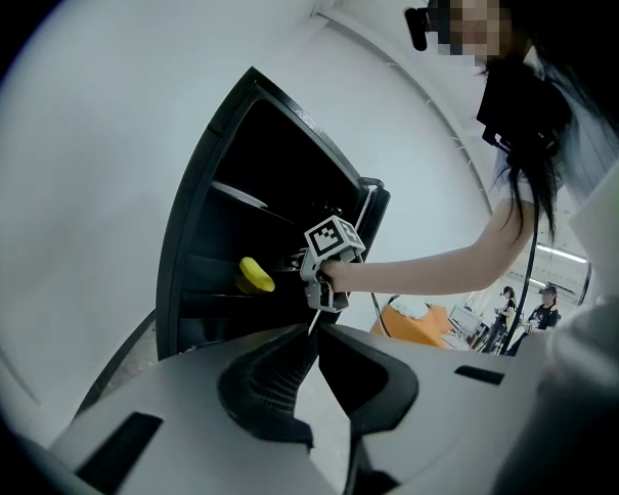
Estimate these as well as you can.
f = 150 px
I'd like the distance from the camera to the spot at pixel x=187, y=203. approx. 154 millimeters
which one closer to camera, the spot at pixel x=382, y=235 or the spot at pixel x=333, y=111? the spot at pixel x=333, y=111
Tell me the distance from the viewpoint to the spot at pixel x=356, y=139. approx. 960 millimeters
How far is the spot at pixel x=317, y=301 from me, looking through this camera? approx. 265 millimeters
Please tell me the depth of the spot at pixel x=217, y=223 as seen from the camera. approx. 443 millimeters
